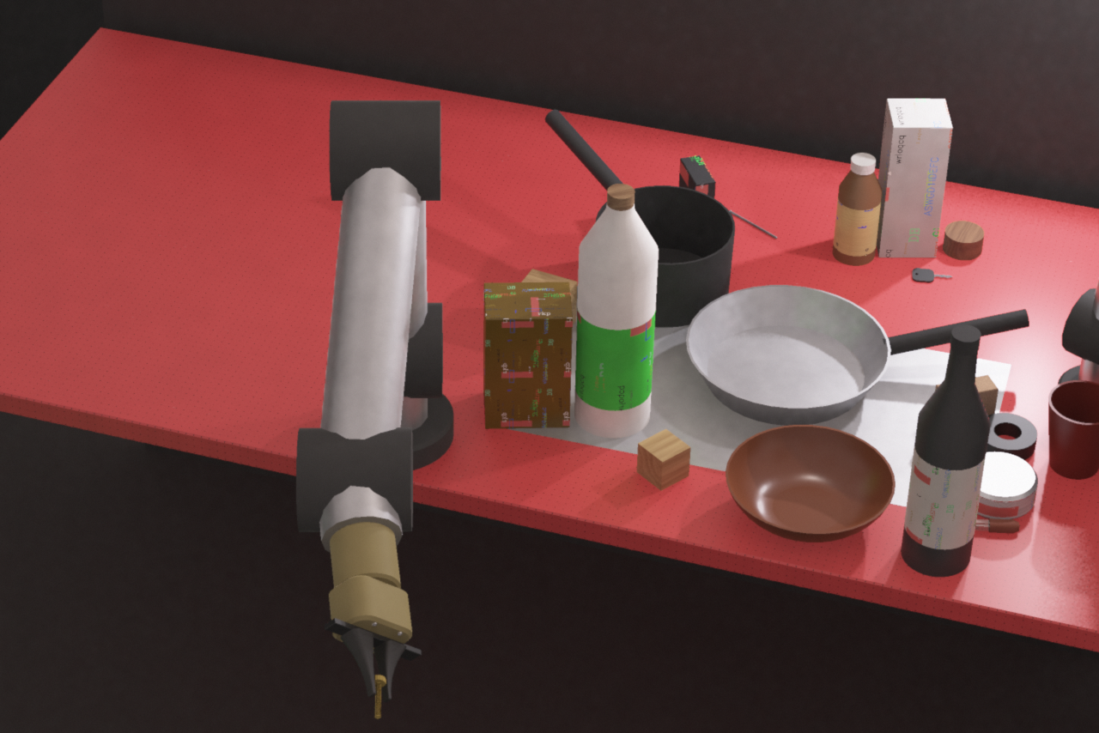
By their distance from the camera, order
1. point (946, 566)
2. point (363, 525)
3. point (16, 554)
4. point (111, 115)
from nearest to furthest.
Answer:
point (363, 525), point (946, 566), point (111, 115), point (16, 554)

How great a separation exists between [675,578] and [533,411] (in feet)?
3.495

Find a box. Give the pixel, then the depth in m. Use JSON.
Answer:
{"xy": [527, 354], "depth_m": 3.033}

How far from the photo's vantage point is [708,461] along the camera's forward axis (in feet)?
10.029

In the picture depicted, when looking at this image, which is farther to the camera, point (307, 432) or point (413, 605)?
point (413, 605)

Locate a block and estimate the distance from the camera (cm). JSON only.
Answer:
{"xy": [663, 459], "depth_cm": 299.2}

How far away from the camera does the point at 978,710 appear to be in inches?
152.67

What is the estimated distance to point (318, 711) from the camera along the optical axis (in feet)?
12.644

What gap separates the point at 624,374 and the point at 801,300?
12.71 inches

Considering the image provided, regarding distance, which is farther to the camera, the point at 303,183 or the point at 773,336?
the point at 303,183

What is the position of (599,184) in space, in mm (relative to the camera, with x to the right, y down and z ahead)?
(65, -236, 3501)

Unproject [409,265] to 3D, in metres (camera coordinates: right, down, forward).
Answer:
(-0.145, -0.105, 2.797)

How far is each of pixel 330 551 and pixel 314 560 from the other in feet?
4.666

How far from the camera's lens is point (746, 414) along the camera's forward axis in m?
3.115

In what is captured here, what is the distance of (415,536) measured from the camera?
4.159 m

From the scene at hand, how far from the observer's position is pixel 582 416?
3.090 m

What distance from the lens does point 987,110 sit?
3.482 metres

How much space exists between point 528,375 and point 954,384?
519 millimetres

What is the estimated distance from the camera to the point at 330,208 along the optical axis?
3447 millimetres
